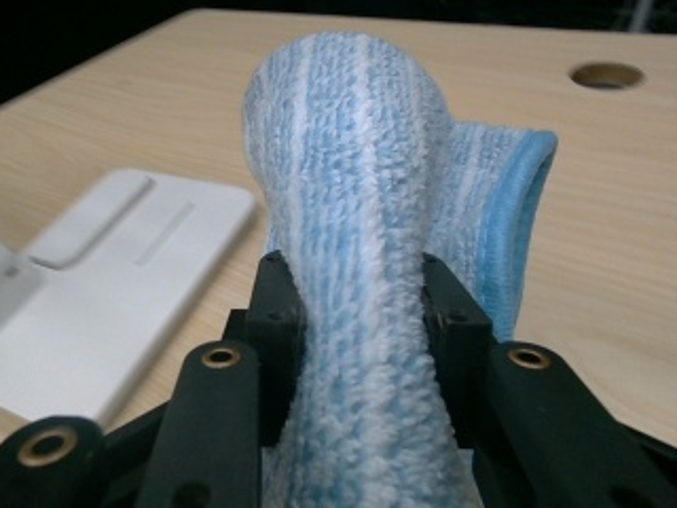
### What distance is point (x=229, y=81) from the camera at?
Estimated at 0.449 m.

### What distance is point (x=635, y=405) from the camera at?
Estimated at 0.182 m.

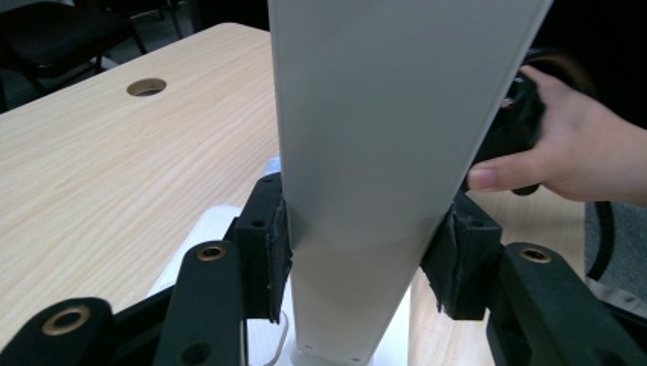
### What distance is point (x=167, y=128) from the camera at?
Estimated at 0.372 m.

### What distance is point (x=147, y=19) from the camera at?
Estimated at 2.134 m.

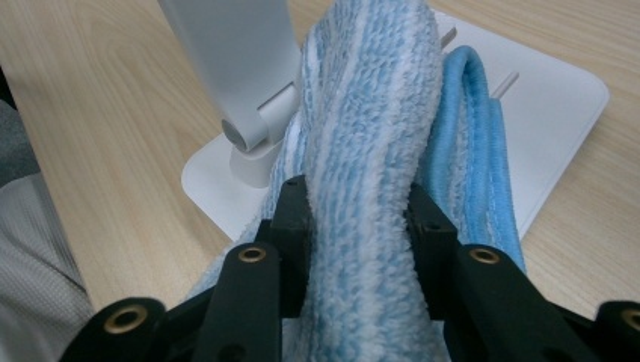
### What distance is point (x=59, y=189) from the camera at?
Estimated at 0.162 m.

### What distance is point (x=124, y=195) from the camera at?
Estimated at 0.157 m.

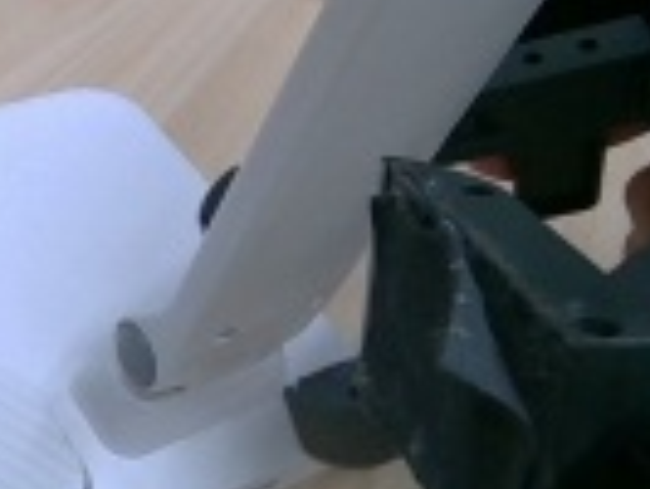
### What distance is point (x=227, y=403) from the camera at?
Estimated at 0.238 m.

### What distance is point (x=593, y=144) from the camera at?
Estimated at 0.233 m.

